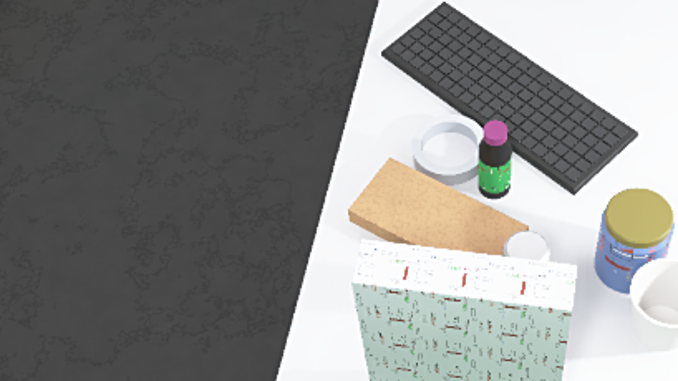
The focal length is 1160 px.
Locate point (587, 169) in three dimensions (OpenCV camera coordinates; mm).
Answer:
(326, -27, 1516)

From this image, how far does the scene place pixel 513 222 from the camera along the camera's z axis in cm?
146.4

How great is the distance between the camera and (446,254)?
113.5cm

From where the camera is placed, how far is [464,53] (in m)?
1.65

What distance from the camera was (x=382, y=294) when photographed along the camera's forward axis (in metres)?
1.14

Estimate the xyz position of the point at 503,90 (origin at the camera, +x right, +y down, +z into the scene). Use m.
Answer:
(0.226, -0.138, 1.605)

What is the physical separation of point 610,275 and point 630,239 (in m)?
0.09

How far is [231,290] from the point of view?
2.31 meters

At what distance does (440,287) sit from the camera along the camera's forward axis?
3.656ft

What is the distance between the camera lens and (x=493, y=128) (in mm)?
1436

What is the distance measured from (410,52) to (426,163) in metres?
0.20

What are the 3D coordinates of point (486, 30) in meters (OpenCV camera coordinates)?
(0.211, -0.228, 1.670)

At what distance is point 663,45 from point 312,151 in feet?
3.26

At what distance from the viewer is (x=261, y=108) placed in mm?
2562

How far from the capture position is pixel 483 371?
1.23 m

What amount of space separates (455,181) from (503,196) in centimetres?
6.6

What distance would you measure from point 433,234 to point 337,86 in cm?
115.1
